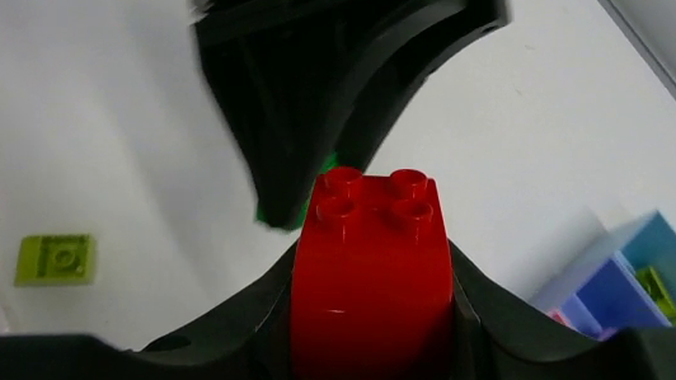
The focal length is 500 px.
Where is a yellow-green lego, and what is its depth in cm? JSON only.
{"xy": [51, 258], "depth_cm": 34.2}
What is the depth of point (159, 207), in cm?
38.7
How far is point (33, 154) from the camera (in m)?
0.38
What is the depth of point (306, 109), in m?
0.18
